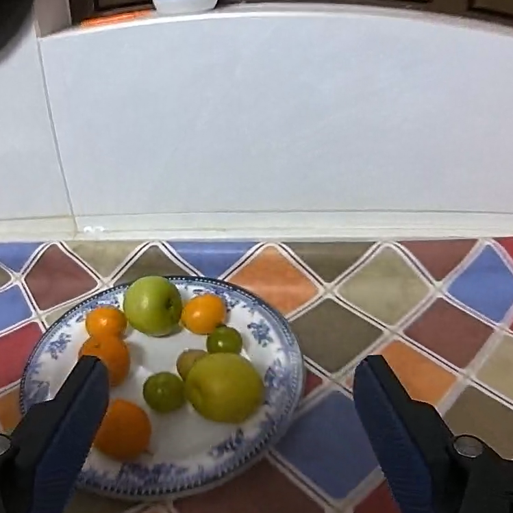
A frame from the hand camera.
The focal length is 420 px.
I'm curious how wide the green apple seen at (151,304) is.
4.8 centimetres
Need depth of the green apple seen at (151,304) from the camera.
33.3 centimetres
The orange fruit seen at (124,431) — depth?
24.0 centimetres
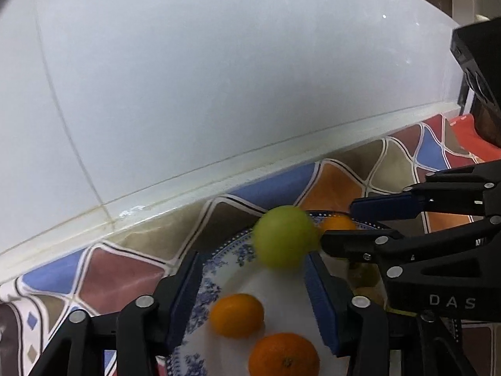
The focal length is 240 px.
I'm curious how wide the yellow-green fruit seen at (284,233) is.
4.4 centimetres
Need depth of the yellow-green fruit seen at (284,233) from the camera.
15.1 centimetres
